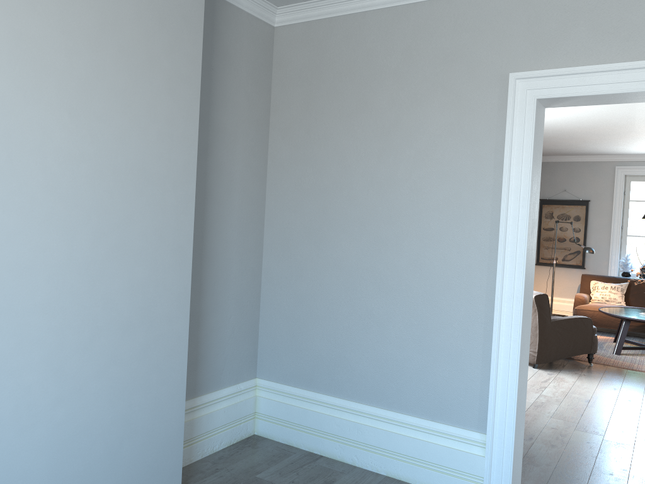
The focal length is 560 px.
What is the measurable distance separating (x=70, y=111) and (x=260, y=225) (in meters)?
1.64

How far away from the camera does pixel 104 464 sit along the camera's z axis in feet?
7.82

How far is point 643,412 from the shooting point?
4.55m

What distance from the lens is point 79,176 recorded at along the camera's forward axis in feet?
7.22

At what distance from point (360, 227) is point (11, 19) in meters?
2.00

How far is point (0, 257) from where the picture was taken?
1.96m

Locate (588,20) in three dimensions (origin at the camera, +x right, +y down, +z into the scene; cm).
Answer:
(126, -103, 265)

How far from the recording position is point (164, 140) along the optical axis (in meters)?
2.55

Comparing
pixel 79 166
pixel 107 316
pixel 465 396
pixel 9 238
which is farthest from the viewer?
pixel 465 396

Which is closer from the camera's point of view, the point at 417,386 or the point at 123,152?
the point at 123,152

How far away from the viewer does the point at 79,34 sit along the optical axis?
216 cm

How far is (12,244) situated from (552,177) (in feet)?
29.8

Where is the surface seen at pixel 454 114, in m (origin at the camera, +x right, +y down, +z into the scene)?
(0.71, -0.66, 2.99)

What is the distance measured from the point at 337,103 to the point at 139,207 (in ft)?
4.77

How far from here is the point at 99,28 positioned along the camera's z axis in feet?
7.33

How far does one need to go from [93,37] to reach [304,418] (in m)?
2.40

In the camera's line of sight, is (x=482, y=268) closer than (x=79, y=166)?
No

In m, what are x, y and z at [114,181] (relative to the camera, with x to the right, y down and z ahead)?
(-0.87, -0.24, 2.34)

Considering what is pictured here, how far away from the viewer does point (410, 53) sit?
10.3 feet

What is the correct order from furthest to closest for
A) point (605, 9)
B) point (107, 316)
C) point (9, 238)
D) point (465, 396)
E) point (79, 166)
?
1. point (465, 396)
2. point (605, 9)
3. point (107, 316)
4. point (79, 166)
5. point (9, 238)

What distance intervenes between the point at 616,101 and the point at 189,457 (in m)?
2.93

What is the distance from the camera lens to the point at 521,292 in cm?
279

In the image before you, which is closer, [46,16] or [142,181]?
[46,16]
